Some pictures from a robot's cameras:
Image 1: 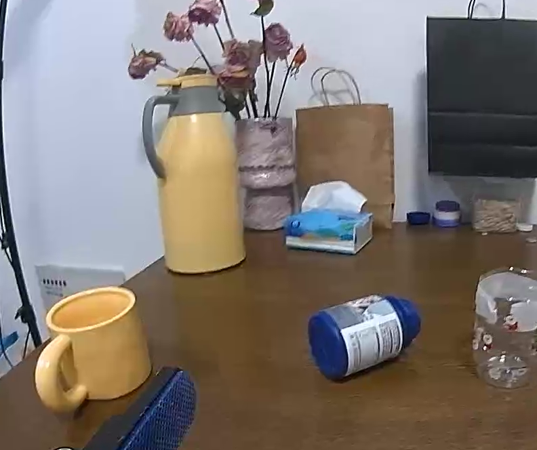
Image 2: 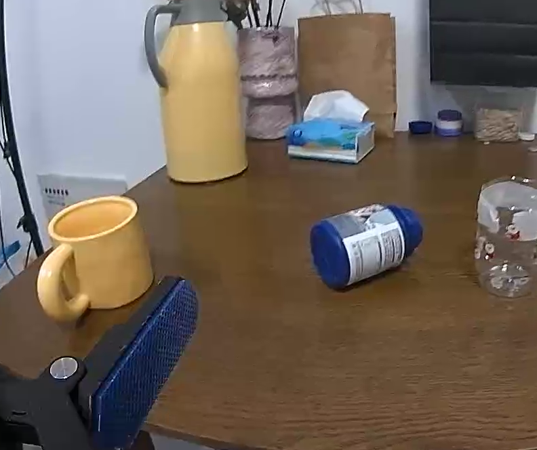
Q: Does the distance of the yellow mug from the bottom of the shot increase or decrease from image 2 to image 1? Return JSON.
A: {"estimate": "decrease"}
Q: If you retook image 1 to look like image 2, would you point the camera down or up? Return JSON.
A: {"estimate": "down"}
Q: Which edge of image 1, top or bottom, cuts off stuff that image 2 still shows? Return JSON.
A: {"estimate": "bottom"}
